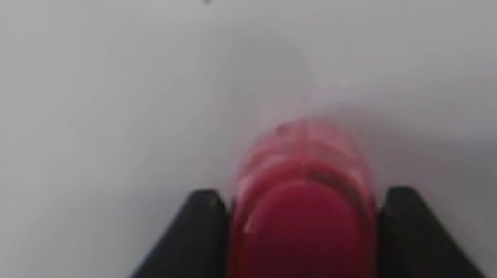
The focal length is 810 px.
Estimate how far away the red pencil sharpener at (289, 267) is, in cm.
10.5
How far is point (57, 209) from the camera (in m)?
0.134
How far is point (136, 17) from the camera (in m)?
0.133
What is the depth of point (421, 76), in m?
0.132
